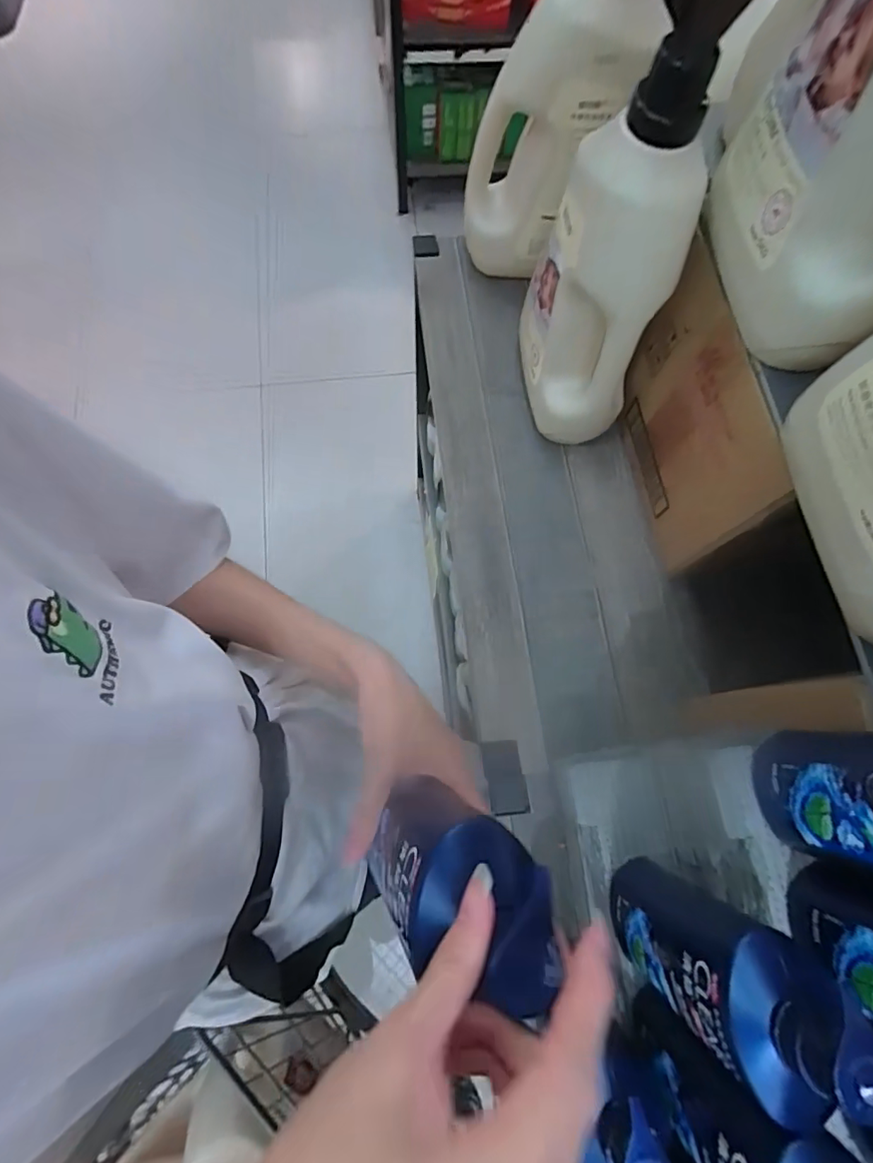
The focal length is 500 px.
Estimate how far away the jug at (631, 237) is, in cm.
54.5
